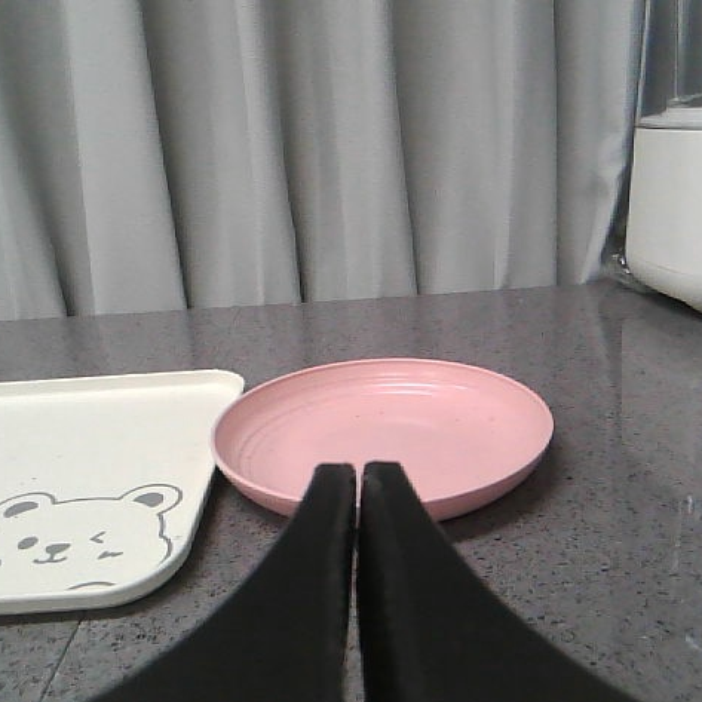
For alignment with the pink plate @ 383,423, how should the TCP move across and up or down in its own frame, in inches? right 0.8 inches / down 6.0 inches
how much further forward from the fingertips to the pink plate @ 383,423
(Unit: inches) approx. 12.5 inches
